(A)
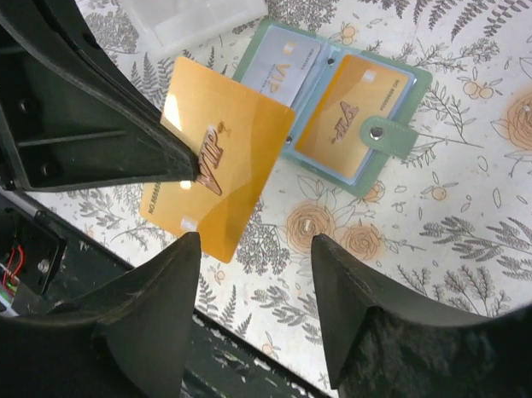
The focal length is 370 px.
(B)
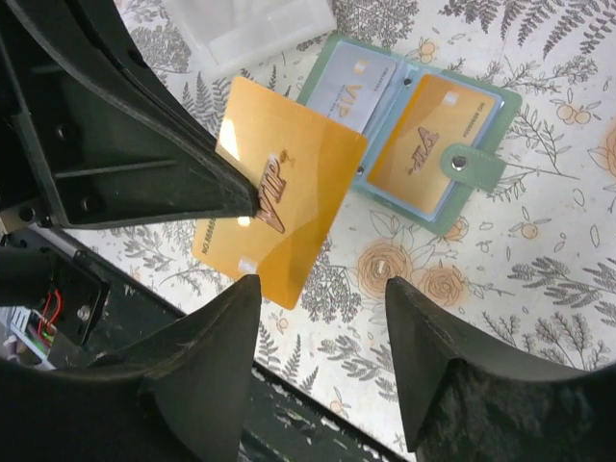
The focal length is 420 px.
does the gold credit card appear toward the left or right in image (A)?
right

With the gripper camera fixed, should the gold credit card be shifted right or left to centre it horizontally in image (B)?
left

